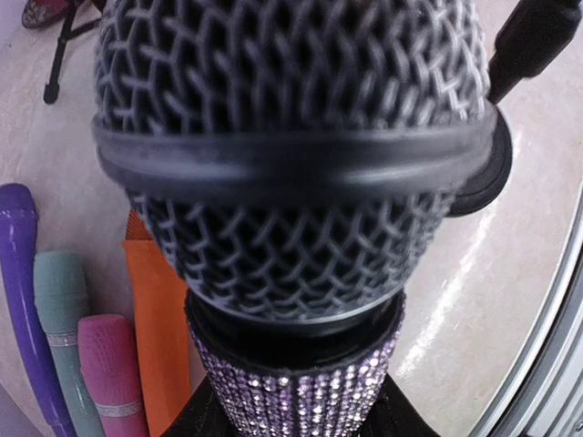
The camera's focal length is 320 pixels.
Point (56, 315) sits 18 cm from the camera.
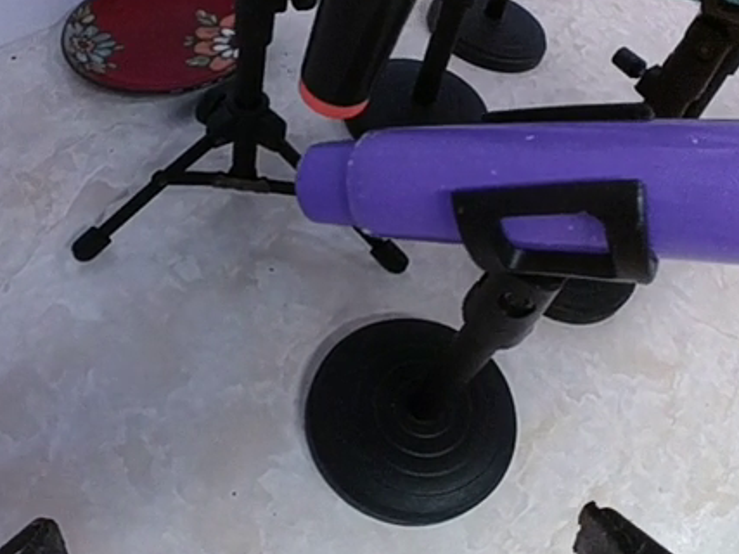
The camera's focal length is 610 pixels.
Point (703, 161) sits 12 cm from the camera.
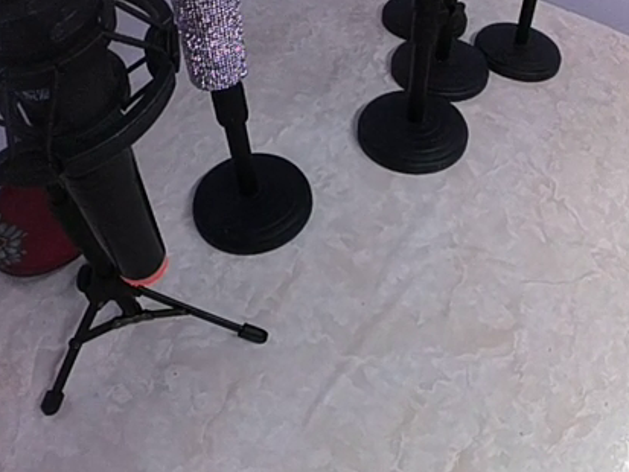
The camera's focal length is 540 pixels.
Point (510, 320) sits 41 cm from the camera.
